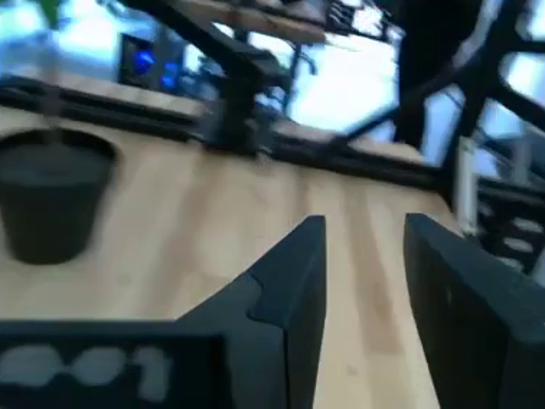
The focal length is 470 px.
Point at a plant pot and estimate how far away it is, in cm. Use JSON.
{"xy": [46, 179], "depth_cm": 42.3}
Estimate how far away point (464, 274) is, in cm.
7.5
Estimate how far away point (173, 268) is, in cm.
48.5
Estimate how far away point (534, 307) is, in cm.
6.4
